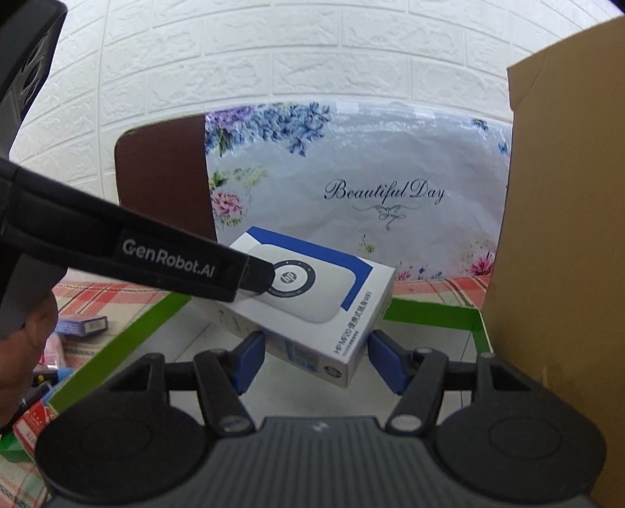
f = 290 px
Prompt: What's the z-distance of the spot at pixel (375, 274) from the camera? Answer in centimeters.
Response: 16 centimeters

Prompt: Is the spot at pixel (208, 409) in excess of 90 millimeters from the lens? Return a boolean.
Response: false

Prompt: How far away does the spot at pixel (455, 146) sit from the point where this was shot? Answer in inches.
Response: 14 inches

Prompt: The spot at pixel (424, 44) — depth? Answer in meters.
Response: 0.31 meters

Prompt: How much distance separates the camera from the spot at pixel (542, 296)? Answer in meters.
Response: 0.14 meters

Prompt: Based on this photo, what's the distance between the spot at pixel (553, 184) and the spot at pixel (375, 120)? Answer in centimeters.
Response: 27 centimeters

